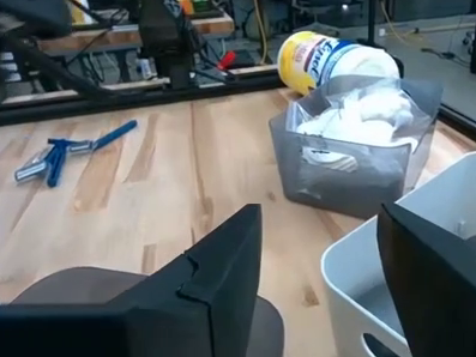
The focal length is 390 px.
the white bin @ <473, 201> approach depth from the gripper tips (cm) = 18.9
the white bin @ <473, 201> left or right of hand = right
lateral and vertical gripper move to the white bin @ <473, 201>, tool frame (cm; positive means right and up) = (13.8, -8.9)
